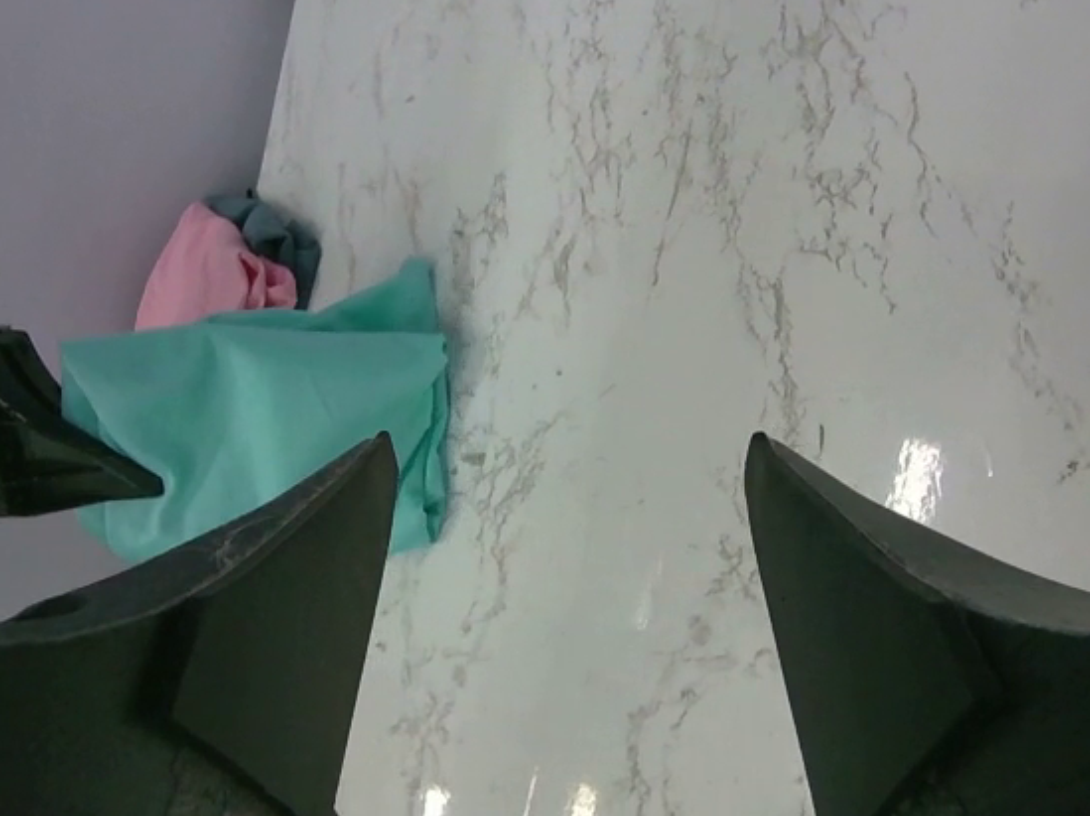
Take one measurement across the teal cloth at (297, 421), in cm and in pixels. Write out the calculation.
Actual size ≈ 19.9 cm
Edges: (116, 448), (448, 399)
Apparent size = √((448 − 116)² + (448 − 399)²) = 336 px
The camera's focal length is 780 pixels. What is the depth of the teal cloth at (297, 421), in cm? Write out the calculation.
Distance from the camera = focal length × actual size / apparent size = 780 × 19.9 / 336 = 46.2 cm
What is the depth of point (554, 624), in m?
0.427
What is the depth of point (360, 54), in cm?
68.0
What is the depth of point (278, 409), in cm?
46.6
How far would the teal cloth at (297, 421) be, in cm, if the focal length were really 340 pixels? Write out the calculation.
Distance from the camera = focal length × actual size / apparent size = 340 × 19.9 / 336 = 20.1 cm
